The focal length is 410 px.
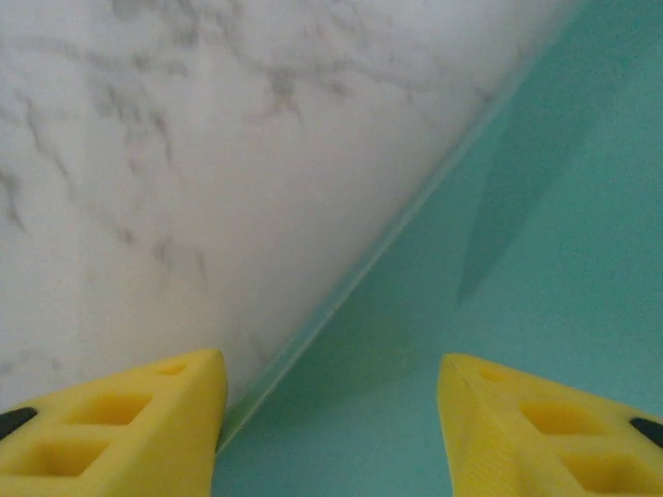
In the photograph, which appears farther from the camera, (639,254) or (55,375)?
(639,254)

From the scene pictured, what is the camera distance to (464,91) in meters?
0.110

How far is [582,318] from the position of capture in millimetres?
130

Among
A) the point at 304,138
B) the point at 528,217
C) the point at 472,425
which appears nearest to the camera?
the point at 472,425

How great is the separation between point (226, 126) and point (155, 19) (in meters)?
0.026

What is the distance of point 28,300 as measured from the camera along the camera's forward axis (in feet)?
0.287

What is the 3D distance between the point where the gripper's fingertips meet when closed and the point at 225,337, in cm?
2.9

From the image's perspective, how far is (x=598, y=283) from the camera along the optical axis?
130mm

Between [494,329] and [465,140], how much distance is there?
57mm

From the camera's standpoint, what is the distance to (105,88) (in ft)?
0.280

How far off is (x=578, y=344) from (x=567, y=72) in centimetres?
8.4

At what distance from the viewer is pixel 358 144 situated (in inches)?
4.08

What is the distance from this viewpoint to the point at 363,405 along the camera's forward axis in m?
0.114

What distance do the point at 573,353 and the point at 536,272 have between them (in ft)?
0.104

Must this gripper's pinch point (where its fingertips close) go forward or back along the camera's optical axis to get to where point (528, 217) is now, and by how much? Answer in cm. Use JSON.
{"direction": "forward", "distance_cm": 2.6}

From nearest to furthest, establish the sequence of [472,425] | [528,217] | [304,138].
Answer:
1. [472,425]
2. [304,138]
3. [528,217]

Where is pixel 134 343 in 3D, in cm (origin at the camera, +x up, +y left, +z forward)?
(-2.3, 4.6, 9.5)

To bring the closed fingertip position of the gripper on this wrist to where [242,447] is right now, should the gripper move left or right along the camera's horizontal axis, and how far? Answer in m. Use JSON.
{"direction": "left", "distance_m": 0.024}

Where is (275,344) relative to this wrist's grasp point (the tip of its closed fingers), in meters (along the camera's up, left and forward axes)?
(0.004, 0.015, 0.011)

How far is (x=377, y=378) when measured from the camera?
0.114 metres

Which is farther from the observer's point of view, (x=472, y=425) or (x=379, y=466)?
(x=379, y=466)

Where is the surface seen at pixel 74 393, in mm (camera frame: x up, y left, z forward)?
(-25, 44, 69)

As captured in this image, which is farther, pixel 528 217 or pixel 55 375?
pixel 528 217

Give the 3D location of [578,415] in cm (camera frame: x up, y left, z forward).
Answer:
(-2.8, -4.1, 6.6)

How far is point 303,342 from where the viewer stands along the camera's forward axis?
10.8 cm

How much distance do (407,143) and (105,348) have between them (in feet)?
0.296

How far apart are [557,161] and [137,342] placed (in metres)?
0.127
